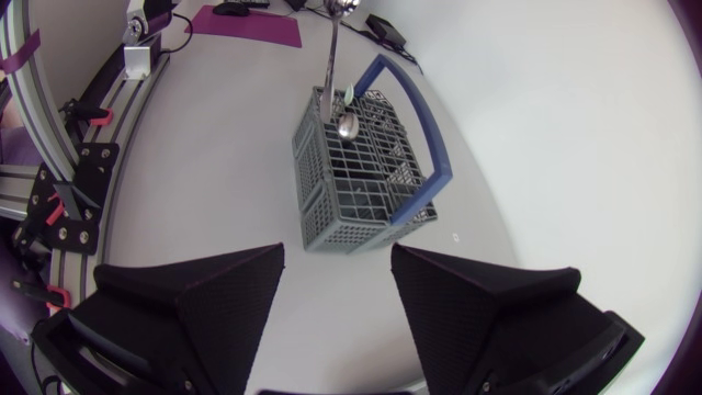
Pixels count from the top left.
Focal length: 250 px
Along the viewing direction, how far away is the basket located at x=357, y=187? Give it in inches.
11.1 inches
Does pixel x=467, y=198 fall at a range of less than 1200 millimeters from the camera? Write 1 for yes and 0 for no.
1
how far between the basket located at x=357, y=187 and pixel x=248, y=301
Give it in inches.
8.5 inches
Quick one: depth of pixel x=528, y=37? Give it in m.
0.514 meters
